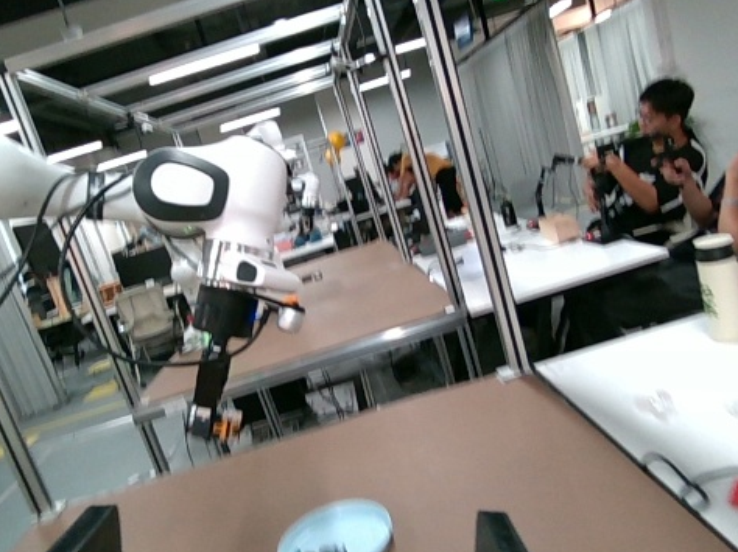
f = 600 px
### what's the gap in depth from the surface at (140, 213) to the surface at (716, 285)
I need it in millimetres. Format: JSON
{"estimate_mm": 479}

### The surface at (439, 450) or the blue plate, farther from camera? Format: JSON
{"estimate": "surface at (439, 450)"}

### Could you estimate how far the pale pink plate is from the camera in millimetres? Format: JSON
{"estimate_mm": null}

